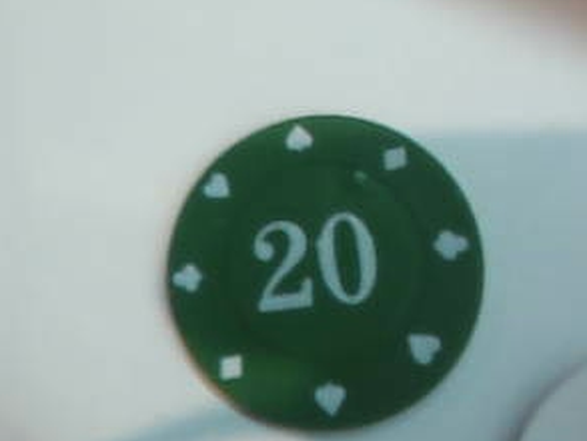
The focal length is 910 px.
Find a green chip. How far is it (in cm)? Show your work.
Position in the image: (325, 259)
Opposite edges: (169, 272), (481, 272)
Span in the image = 481 - 169 = 312 px
Physical span ≈ 3.8 cm
Distance = focal length × physical span / span in the image = 910 × 3.8 / 312 = 11.1 cm
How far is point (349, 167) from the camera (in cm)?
11.5
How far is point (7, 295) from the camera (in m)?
0.127
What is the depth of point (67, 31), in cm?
13.7
